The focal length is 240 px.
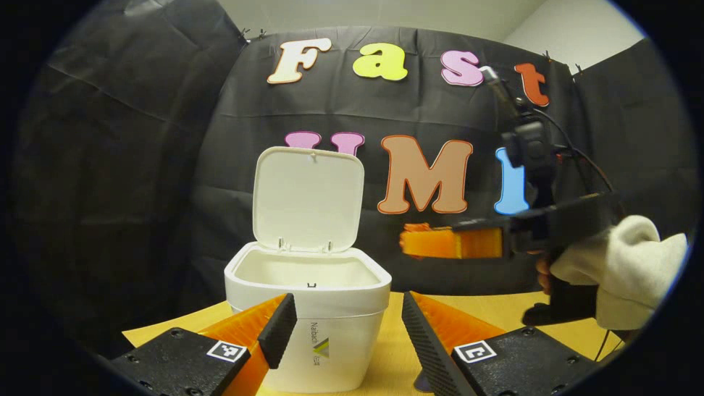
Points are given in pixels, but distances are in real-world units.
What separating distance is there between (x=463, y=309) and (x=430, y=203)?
41.3 cm

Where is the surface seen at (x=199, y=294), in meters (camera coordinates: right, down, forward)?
(-0.696, 0.513, 0.793)

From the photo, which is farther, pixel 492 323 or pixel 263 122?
pixel 263 122

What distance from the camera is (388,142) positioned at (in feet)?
2.458

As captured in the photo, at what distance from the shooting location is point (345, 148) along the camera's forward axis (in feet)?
2.522

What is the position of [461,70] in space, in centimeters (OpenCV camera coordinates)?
(45.2, -59.0, 72.9)

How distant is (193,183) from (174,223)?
21.9 centimetres

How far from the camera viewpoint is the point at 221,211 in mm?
822

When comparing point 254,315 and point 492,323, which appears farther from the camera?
point 492,323

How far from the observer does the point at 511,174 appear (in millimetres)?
688

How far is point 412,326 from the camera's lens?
11.0cm

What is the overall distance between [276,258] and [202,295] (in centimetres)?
82.1

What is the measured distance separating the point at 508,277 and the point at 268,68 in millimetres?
1447

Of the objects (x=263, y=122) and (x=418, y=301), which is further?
(x=263, y=122)

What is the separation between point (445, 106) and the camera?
29.03 inches

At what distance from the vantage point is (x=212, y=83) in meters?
0.744

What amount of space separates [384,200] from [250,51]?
106.6 centimetres

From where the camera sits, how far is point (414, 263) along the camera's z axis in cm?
75.2

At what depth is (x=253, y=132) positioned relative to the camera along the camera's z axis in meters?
0.829

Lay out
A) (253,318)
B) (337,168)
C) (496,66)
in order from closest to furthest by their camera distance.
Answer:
(253,318), (337,168), (496,66)

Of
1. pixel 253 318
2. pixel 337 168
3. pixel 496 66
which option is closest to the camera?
pixel 253 318

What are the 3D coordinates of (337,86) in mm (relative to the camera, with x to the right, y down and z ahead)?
(-59, -490, 792)

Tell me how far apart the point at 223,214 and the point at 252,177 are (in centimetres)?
21.9
